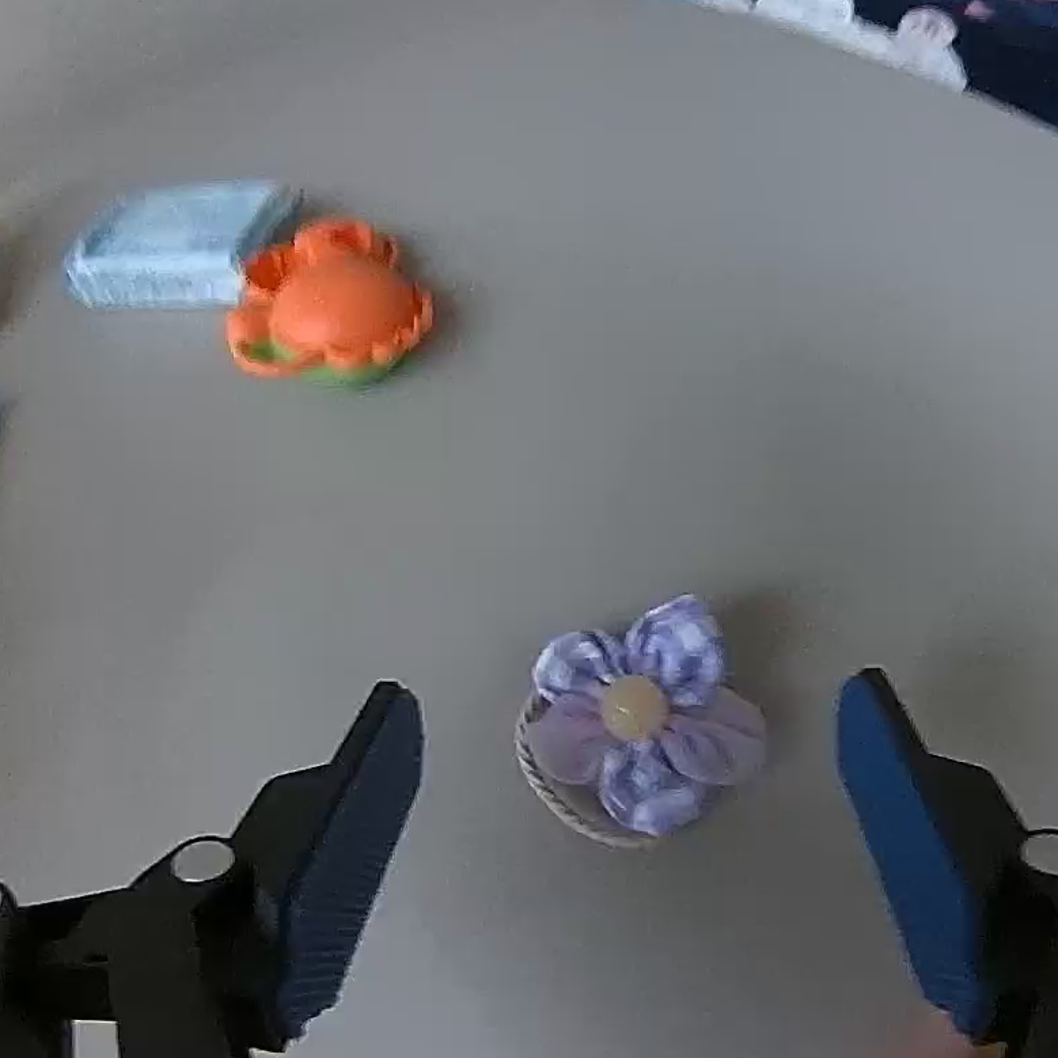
[request] Going from the purple fabric flower at (644,719) to the orange toy at (327,307), what are the camera-frame left/right, up/down and forward/back distances? Give it in centimeters. Positive means right and down and forward. Answer in JSON.
[reply] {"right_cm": -7.4, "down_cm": -8.1, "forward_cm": 5.3}
[request] At a 6 cm opening, is the purple fabric flower too wide for the gripper fingers? Answer in JSON.
[reply] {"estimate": false}
